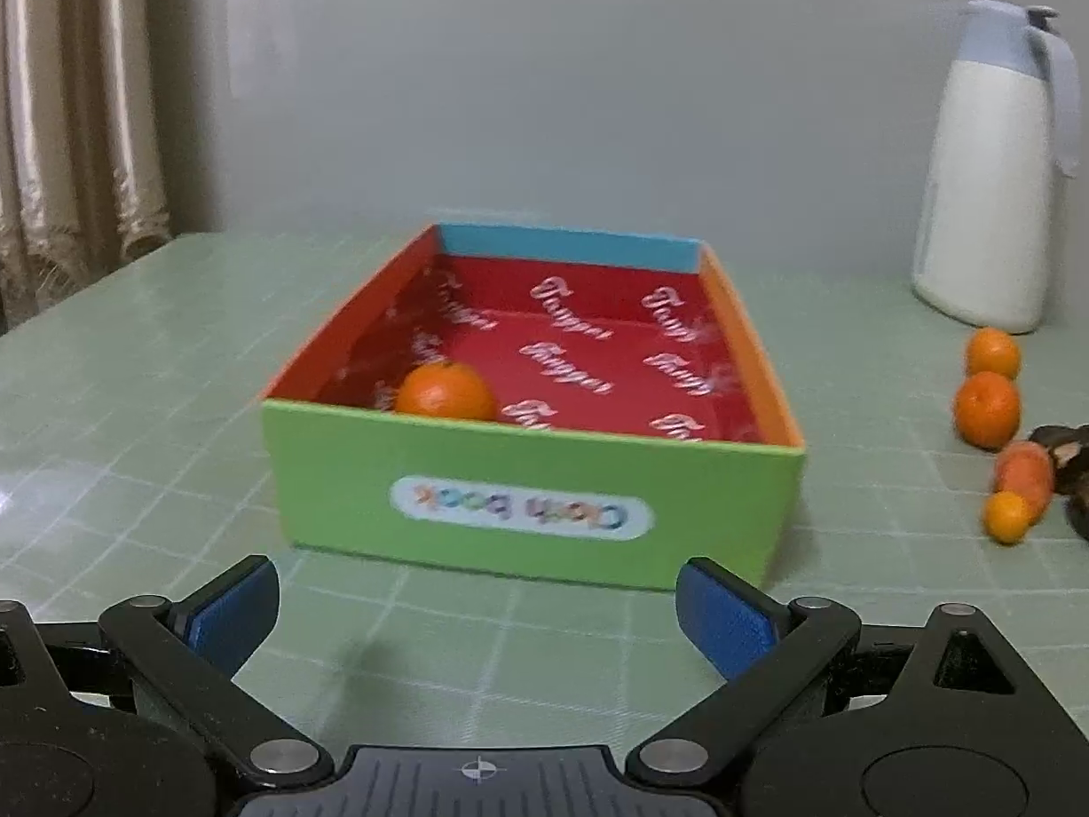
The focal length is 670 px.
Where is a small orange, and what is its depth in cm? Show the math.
Location: (447, 390)
Opposite edges: (400, 386), (493, 393)
Size in pixels = √((493 - 400)² + (393 - 386)²) = 93 px
Real size ≈ 3.6 cm
Depth = focal length × real size / size in pixels = 670 × 3.6 / 93 = 25.9 cm
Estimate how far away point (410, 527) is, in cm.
20.6
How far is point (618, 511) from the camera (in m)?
0.188
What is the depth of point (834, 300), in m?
0.454
